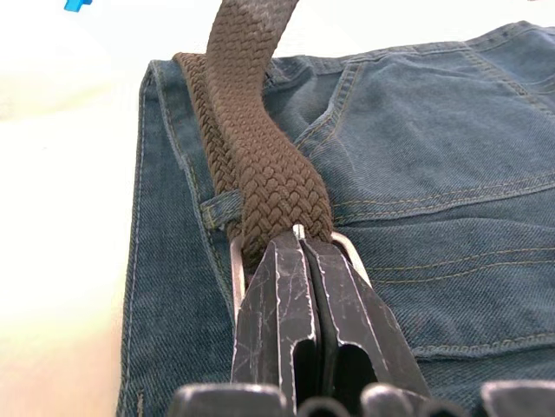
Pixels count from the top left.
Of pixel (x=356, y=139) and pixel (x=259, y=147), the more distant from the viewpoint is pixel (x=356, y=139).
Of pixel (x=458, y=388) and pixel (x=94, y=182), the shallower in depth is pixel (x=458, y=388).
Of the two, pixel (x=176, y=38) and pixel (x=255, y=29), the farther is pixel (x=176, y=38).
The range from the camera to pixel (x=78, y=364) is 0.12m.
